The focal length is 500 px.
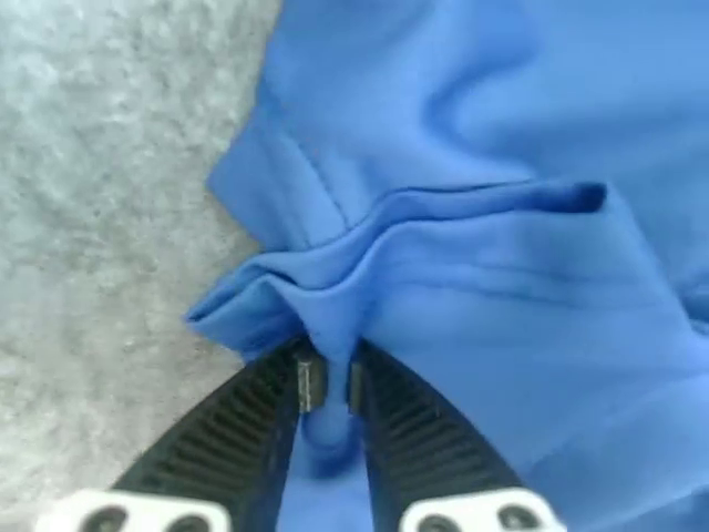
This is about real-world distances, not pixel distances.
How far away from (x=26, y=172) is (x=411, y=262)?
0.266ft

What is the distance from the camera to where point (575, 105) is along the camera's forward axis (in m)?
0.098

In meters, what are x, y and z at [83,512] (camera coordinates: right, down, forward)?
(-0.039, 0.034, 0.070)

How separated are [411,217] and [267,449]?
5.5 cm

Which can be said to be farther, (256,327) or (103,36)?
(256,327)

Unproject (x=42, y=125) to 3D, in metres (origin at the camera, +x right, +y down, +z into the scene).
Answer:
(-0.060, -0.026, 0.094)

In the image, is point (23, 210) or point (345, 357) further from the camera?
point (345, 357)

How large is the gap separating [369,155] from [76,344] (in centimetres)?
8.6

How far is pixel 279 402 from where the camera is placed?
0.102 meters

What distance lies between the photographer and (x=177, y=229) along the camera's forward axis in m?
0.108

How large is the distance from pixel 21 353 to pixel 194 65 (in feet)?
0.276

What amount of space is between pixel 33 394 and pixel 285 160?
95 mm

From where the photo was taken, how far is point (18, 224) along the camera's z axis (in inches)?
4.07

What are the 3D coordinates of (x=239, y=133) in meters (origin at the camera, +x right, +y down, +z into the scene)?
(-0.024, -0.026, 0.097)

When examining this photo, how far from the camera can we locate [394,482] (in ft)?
0.280

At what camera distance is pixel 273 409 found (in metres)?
0.100

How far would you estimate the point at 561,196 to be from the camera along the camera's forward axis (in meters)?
0.110

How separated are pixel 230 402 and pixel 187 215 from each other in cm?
4.0

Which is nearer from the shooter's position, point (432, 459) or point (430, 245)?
point (432, 459)

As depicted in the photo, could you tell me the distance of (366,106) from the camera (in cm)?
9.3

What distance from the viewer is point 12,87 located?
9.0 centimetres
